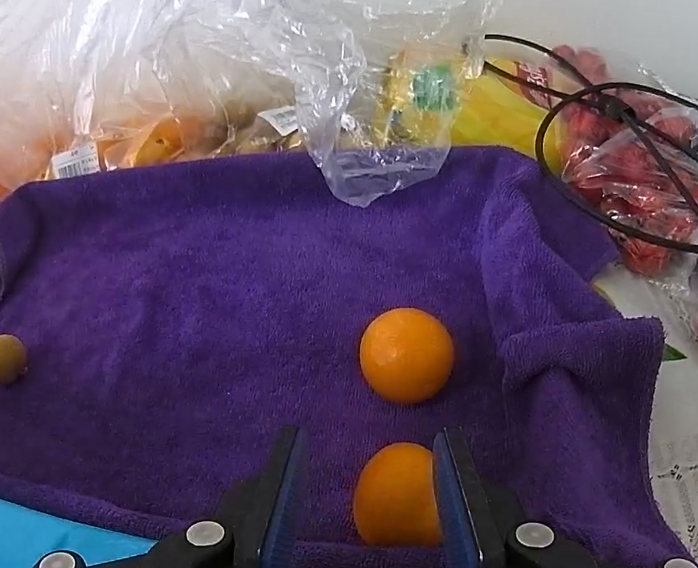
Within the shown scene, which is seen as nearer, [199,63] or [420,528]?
[420,528]

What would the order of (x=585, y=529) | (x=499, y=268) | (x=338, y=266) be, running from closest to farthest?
(x=585, y=529)
(x=499, y=268)
(x=338, y=266)

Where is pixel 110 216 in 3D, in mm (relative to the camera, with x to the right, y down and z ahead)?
(-155, -45, 296)

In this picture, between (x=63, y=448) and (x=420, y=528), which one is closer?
(x=420, y=528)

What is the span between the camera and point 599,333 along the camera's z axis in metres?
0.141

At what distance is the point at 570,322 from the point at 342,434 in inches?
3.58

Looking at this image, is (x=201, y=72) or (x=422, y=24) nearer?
(x=422, y=24)

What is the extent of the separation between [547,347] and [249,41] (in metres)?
0.201

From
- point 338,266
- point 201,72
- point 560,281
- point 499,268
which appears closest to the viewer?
point 560,281

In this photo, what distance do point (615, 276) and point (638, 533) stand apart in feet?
0.445

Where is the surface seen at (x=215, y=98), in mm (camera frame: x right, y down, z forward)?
(-84, -116, 287)

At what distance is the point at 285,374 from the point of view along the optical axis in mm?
198

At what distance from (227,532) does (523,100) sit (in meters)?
0.283

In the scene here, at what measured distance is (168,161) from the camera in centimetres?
28.9

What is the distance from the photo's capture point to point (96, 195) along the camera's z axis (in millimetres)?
292

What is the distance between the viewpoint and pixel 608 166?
0.235 m

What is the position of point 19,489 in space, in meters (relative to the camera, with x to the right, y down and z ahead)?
(-0.105, 0.063, 0.122)

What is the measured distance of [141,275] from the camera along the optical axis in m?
0.257

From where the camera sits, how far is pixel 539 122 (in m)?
0.263

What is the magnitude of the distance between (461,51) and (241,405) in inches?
7.83

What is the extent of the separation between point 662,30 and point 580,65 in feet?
0.401

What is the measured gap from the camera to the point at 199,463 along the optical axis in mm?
172

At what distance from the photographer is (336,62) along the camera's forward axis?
0.169 meters
